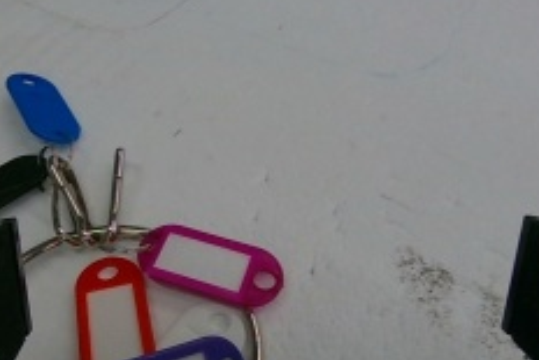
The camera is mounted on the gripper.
If a visual-servo error is the blue tag at (49, 117)'s pixel position minus the pink tag at (196, 261)'s, does the x part of that error point left or right?
A: right
B: left
B
If this photo were rotated 180 degrees, which side of the pink tag at (196, 261) would the blue tag at (49, 117) be on: right or left?
A: right
B: left
A
